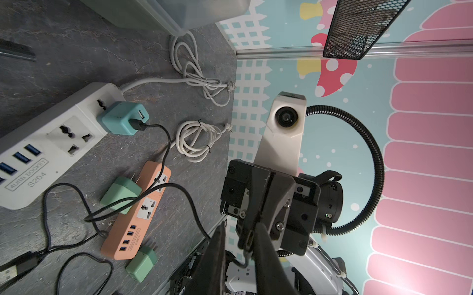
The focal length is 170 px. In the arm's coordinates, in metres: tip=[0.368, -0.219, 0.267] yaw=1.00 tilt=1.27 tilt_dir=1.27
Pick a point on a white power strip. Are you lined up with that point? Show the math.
White power strip: pixel (48, 143)
Going straight down, the gripper lands at: (7, 179)
Gap right in the image ~ 0.022 m
Gap up in the image ~ 0.033 m
Image right, in the arm's axes = (cos(yaw), sin(yaw)) = (cos(1.00), sin(1.00)) = (0.540, 0.841)
Image up, in the arm's axes = (-sin(yaw), cos(yaw)) = (-0.841, 0.540)
Move = gap right * image right + gap up * image up = 0.022 * (0.540, 0.841) + 0.033 * (-0.841, 0.540) = (-0.016, 0.036) m
Target = tip + move = (0.368, -0.219) + (-0.016, 0.036) = (0.352, -0.183) m
Length of the move = sqrt((-0.016)**2 + 0.036**2) = 0.039 m
Lined up (within 0.02 m)? 0.039 >= 0.02, so no
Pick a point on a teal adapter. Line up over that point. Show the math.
Teal adapter: pixel (114, 119)
Going straight down, the gripper lands at: (7, 179)
Gap right in the image ~ 0.071 m
Gap up in the image ~ 0.054 m
Image right, in the arm's axes = (cos(yaw), sin(yaw)) = (cos(1.00), sin(1.00)) = (0.540, 0.841)
Image up, in the arm's axes = (-sin(yaw), cos(yaw)) = (-0.841, 0.540)
Move = gap right * image right + gap up * image up = 0.071 * (0.540, 0.841) + 0.054 * (-0.841, 0.540) = (-0.007, 0.089) m
Target = tip + move = (0.368, -0.219) + (-0.007, 0.089) = (0.361, -0.130) m
Length of the move = sqrt((-0.007)**2 + 0.089**2) = 0.089 m
Lined up to begin with (within 0.02 m)? 0.089 >= 0.02, so no
